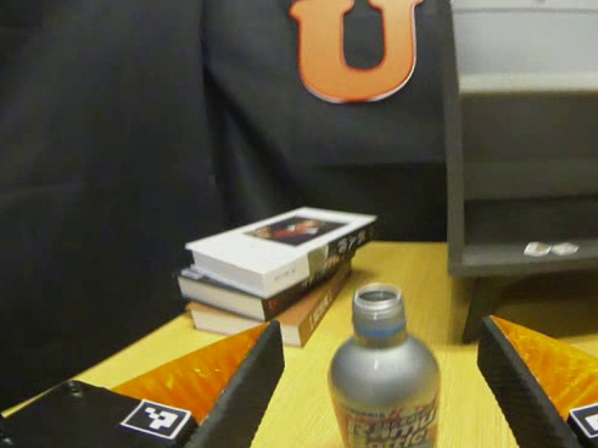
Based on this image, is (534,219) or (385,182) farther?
(385,182)

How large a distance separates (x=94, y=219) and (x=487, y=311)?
2.327 ft

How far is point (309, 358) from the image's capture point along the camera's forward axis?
16.68 inches

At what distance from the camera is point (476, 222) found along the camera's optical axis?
1.502 feet

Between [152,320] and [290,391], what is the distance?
1.870 feet

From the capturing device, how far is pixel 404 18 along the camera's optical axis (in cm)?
67.7

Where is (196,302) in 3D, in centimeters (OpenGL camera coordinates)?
(-14.1, -12.2, -50.7)

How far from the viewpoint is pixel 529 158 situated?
1.636ft

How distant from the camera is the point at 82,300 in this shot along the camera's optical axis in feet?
2.29

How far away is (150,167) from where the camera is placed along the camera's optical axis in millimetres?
799

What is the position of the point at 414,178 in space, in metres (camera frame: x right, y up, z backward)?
(0.234, 0.103, -0.760)

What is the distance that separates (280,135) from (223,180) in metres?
0.20

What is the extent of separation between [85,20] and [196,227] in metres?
0.58

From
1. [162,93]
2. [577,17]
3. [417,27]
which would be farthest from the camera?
[162,93]

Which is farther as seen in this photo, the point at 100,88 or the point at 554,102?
the point at 100,88

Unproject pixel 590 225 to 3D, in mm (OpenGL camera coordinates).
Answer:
(339, -17, -369)

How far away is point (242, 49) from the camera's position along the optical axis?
32.71 inches

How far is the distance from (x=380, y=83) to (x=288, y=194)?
35.7cm

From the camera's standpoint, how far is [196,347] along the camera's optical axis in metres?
0.46

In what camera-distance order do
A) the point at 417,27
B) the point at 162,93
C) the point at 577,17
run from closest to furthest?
the point at 577,17 < the point at 417,27 < the point at 162,93

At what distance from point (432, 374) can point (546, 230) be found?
1.029 ft

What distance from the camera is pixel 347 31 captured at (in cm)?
73.2

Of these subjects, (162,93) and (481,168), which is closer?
(481,168)
